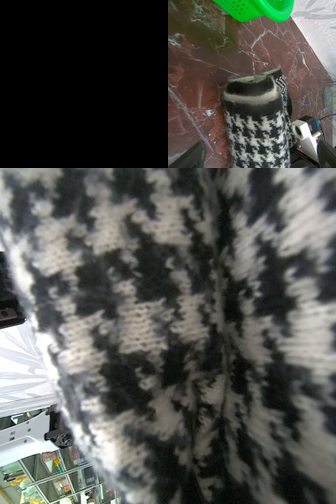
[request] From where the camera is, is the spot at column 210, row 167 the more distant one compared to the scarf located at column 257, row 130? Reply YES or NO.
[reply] YES
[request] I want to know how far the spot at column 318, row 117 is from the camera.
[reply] Close to 19.5 inches.
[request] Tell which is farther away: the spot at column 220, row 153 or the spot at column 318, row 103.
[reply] My answer is the spot at column 318, row 103.
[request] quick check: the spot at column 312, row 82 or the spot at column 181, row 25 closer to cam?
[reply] The spot at column 181, row 25 is closer.
